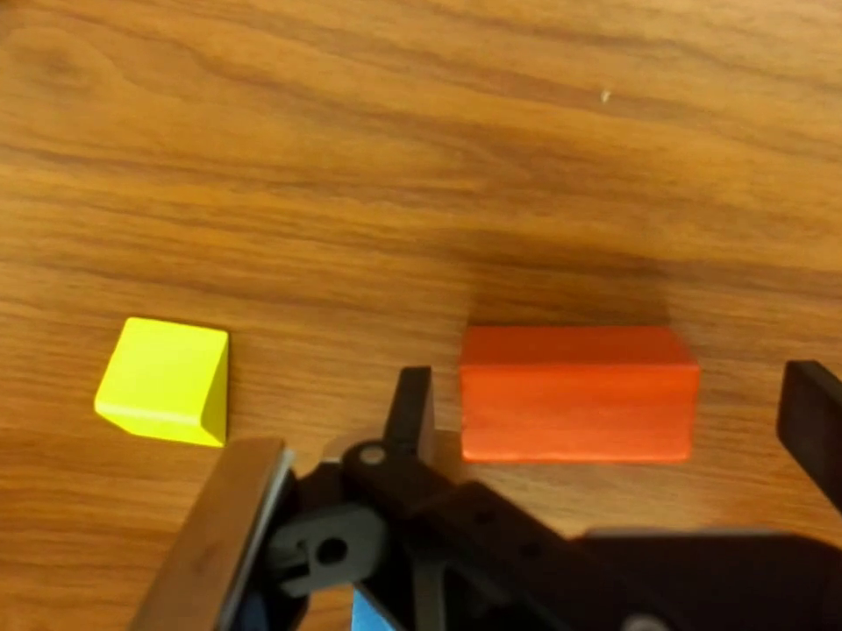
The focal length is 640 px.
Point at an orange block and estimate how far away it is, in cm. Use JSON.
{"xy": [576, 391], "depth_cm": 16.0}
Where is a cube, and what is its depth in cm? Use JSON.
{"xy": [163, 388], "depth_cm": 17.9}
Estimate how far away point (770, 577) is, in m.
0.087
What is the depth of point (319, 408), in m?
0.198
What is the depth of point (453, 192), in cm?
17.5
